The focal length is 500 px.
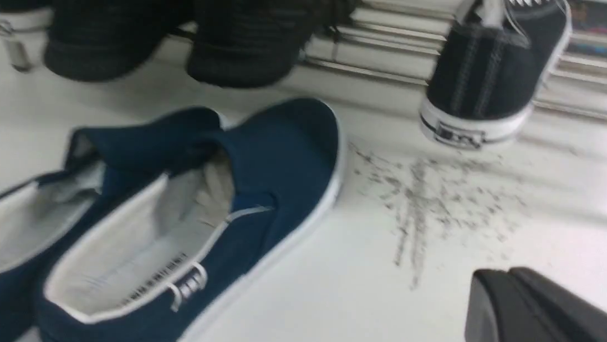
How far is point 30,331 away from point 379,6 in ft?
1.556

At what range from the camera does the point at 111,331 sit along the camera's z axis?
0.710 ft

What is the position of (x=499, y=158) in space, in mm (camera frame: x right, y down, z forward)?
(172, -11, 447)

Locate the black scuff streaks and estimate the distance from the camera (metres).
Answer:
[427,204], 0.399 metres

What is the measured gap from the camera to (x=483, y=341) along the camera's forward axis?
0.347ft

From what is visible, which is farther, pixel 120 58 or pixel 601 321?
pixel 120 58

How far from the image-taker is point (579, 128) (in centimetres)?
48.6

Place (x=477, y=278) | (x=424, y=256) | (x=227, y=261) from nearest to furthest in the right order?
1. (x=477, y=278)
2. (x=227, y=261)
3. (x=424, y=256)

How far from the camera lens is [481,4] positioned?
0.310 metres

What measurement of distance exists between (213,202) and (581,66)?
398mm

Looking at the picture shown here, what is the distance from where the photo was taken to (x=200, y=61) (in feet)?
1.310

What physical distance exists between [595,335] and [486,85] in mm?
246

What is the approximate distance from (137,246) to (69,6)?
8.65 inches

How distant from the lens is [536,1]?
0.312 metres

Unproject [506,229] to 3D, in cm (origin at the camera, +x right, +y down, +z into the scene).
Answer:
(15.0, 4.4, 37.5)

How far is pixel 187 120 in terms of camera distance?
37.9 cm

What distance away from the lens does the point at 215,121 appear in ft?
1.325

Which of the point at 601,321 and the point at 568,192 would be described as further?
the point at 568,192
